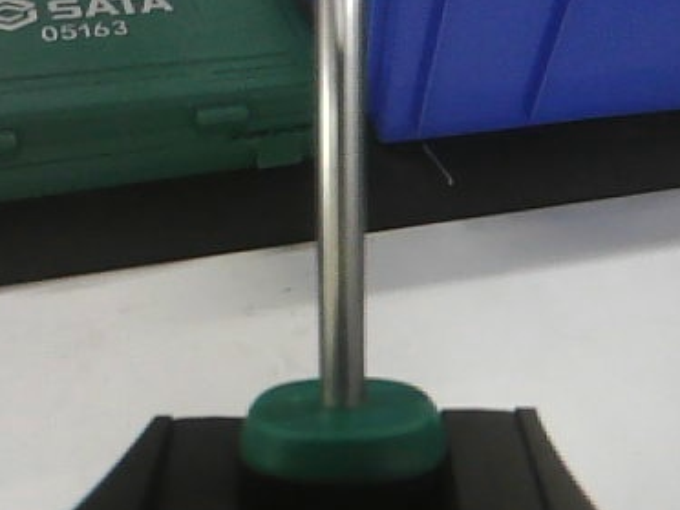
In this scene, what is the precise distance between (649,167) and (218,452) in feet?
2.34

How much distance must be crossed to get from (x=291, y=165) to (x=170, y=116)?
104mm

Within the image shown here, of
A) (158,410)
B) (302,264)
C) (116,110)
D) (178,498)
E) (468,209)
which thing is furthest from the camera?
(468,209)

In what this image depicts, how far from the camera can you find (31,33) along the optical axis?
64.6cm

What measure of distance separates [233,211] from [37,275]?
14.3 centimetres

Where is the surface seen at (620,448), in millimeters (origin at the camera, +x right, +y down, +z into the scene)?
(178, 123, 578)

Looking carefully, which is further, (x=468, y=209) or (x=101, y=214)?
(x=468, y=209)

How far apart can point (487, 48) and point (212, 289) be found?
268 mm

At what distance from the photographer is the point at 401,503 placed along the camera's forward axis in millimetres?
107

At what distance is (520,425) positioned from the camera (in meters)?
0.12

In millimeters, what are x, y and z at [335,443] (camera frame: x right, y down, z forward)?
(-1, 22, 106)

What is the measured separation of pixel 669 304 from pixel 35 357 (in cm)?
44.9

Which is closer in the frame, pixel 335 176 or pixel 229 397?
pixel 335 176

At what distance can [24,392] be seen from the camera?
563 mm

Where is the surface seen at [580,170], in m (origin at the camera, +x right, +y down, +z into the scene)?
(0.197, -0.069, 0.741)

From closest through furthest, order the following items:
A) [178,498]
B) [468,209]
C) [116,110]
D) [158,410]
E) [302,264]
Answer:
1. [178,498]
2. [158,410]
3. [116,110]
4. [302,264]
5. [468,209]

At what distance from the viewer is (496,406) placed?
1.923 feet

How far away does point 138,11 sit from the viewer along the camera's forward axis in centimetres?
68.0

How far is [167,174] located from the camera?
0.65 m

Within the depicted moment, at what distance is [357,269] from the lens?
4.59 inches

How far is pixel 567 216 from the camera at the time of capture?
28.61 inches

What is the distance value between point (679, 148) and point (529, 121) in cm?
14.1
